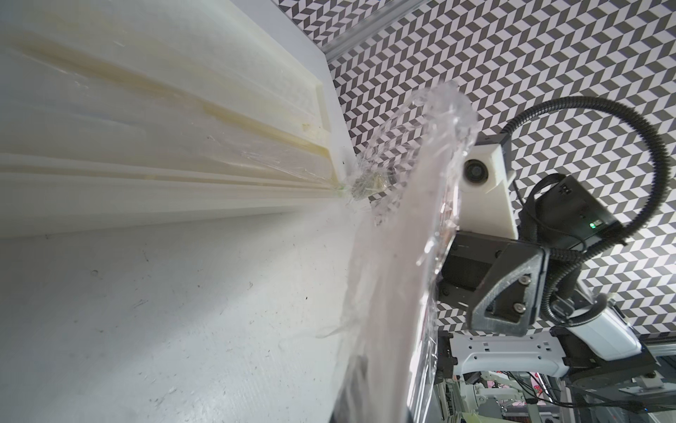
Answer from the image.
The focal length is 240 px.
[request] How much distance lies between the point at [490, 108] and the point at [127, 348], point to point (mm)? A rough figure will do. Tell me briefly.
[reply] ~819 millimetres
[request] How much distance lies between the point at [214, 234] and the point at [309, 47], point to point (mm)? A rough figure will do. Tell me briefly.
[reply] ~675 millimetres
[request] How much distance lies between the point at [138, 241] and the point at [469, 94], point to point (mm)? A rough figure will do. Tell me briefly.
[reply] ~774 millimetres
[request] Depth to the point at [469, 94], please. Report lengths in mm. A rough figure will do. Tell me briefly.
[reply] I'd say 661 millimetres.
